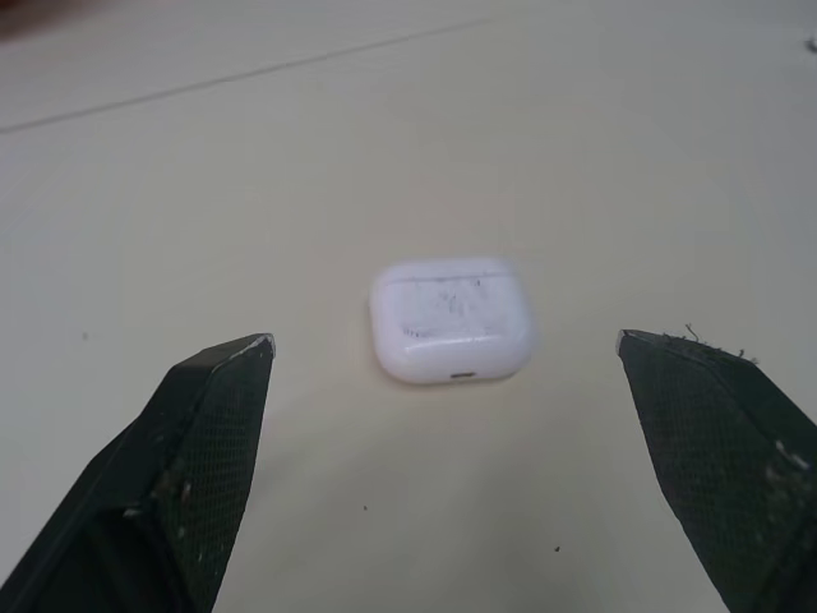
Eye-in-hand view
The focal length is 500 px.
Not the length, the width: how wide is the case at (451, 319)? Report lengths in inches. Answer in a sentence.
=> For the case at (451, 319), the width is 2.0 inches.
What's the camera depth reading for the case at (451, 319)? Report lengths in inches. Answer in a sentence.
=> The distance between the lens and the case at (451, 319) is 6.1 inches.
